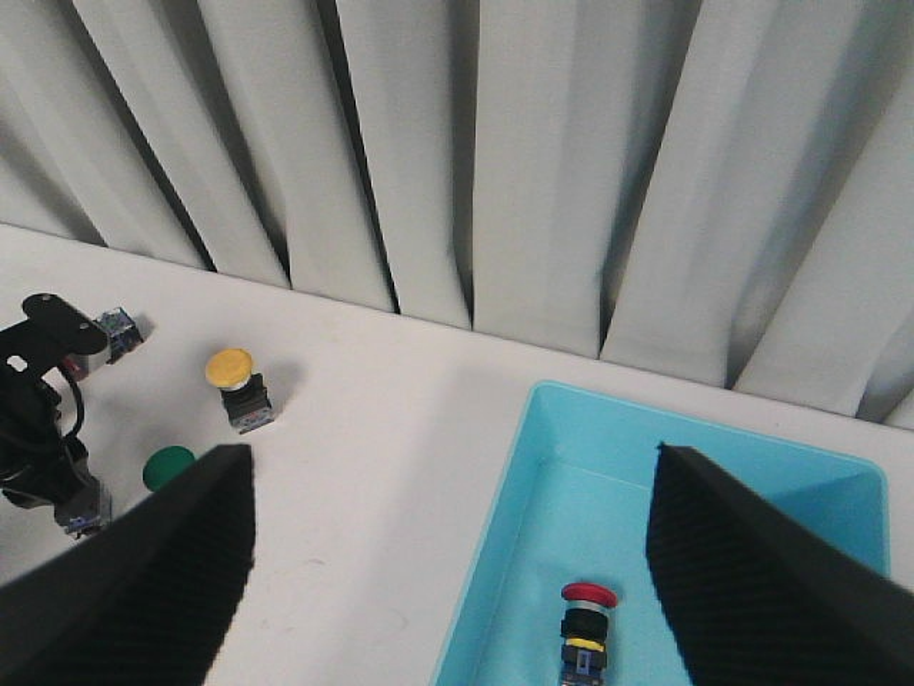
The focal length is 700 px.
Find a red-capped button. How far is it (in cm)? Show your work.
Location: (597, 593)
Endpoints: (563, 589), (617, 598)
Size in the image = √((617 - 563)² + (598 - 589)²) = 55 px
Real size ≈ 3.7 cm
Distance = focal length × real size / size in the image = 700 × 3.7 / 55 = 47.1 cm
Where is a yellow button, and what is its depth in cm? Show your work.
Location: (230, 368)
Endpoints: (206, 368), (252, 368)
Size in the image = 252 - 206 = 46 px
Real size ≈ 3.8 cm
Distance = focal length × real size / size in the image = 700 × 3.8 / 46 = 57.8 cm
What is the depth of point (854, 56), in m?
0.39
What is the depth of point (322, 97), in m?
0.52
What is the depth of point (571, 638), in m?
0.47
